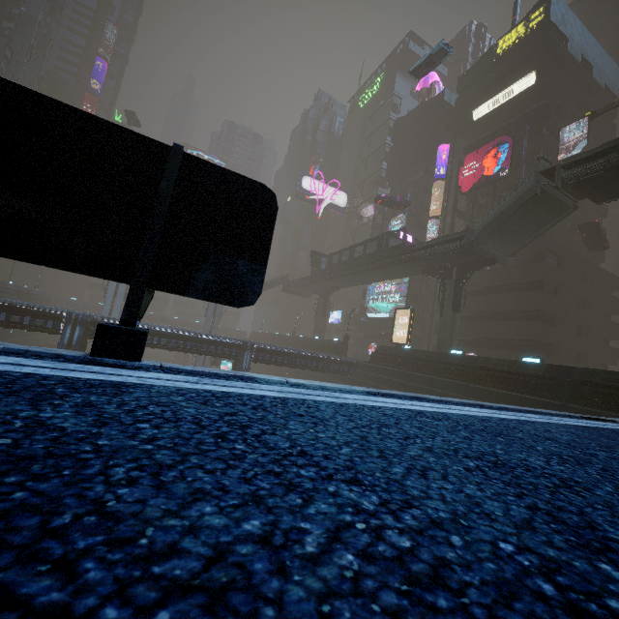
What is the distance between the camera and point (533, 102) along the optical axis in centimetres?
3534

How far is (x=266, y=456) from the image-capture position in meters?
1.10

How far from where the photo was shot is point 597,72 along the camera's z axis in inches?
1548

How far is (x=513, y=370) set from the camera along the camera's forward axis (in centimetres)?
2052

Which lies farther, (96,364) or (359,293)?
(359,293)

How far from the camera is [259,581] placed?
0.53 m

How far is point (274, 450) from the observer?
3.89 feet

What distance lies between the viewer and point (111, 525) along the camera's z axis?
0.61m

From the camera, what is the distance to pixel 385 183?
68.1 m

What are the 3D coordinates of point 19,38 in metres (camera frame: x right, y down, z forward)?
(-54.69, -51.22, 58.44)

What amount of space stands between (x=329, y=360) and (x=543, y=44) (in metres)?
42.6

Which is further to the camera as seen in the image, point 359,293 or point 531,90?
point 359,293

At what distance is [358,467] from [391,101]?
86.5m

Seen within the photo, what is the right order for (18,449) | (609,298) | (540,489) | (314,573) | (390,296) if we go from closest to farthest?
(314,573)
(18,449)
(540,489)
(609,298)
(390,296)

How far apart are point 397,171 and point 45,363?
60096 millimetres

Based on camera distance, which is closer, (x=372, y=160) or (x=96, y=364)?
(x=96, y=364)

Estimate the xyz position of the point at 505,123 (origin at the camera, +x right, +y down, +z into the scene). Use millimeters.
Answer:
(23256, -22107, 36750)

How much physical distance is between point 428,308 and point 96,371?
48.4 m

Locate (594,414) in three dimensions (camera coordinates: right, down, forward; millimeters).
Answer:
(14754, 5436, 16031)

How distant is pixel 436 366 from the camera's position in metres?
26.2

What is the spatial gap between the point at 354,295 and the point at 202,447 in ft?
216

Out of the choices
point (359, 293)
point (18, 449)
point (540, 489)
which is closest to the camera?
point (18, 449)

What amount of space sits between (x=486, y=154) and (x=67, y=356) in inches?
1764
